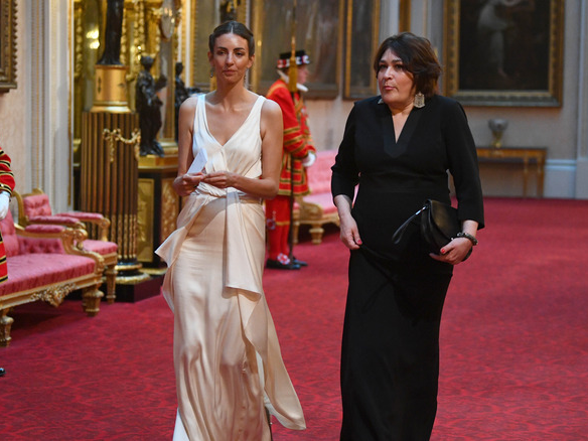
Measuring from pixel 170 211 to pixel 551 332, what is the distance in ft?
11.6

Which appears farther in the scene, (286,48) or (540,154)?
(540,154)

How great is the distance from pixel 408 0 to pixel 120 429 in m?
15.6

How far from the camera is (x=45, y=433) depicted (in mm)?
4674

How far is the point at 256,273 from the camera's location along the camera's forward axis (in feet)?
13.2

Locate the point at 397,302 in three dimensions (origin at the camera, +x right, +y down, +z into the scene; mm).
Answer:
(374, 297, 3742)

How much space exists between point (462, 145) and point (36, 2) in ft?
17.7

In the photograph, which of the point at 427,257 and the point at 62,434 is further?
the point at 62,434

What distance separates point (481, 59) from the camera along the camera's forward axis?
19.3 metres

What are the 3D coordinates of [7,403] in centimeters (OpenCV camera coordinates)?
(-144, 92, 518)

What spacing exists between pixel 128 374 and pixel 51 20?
361 cm

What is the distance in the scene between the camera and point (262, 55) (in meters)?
13.2

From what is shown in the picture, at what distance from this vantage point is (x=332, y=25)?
1558 centimetres

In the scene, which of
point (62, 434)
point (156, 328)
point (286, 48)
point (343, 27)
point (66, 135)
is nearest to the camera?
point (62, 434)

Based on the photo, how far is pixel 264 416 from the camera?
410 cm

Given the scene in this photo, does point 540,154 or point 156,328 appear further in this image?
point 540,154

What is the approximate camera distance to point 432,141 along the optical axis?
3696 mm

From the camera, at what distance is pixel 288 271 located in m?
10.2

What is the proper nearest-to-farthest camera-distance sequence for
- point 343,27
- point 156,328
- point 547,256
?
point 156,328 → point 547,256 → point 343,27

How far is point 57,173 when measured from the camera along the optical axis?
27.9 feet

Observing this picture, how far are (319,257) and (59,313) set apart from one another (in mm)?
4089

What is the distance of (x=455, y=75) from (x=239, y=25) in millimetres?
16007

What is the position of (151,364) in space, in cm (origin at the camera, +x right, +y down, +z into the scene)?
(-84, 85, 609)
